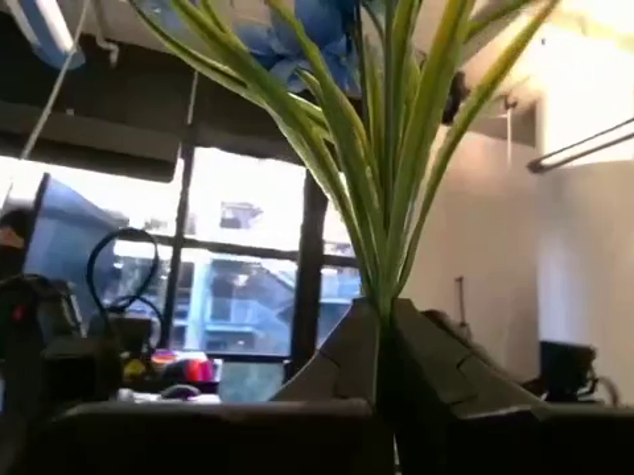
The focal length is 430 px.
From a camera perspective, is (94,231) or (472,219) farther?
(472,219)

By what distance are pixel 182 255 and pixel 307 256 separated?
3.060 m

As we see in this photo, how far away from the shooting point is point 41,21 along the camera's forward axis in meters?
2.103

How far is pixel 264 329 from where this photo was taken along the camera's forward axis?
145.86 inches

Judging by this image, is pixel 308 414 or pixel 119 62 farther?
pixel 119 62

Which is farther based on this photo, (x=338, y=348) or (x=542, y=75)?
(x=542, y=75)

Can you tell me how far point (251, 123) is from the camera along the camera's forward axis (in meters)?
3.767

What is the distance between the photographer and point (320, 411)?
0.114 ft

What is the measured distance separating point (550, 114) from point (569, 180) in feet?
1.580

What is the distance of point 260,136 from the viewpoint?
3.779 m

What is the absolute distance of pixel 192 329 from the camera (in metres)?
3.509

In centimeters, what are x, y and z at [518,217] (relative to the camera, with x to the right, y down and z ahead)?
(165.4, -16.8, 340.3)

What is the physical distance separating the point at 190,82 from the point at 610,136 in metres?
3.145

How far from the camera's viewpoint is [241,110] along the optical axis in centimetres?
375.0

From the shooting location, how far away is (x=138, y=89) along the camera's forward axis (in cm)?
349.9

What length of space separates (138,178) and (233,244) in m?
0.906

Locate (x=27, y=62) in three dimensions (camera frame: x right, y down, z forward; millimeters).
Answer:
(-2126, -1287, 3275)
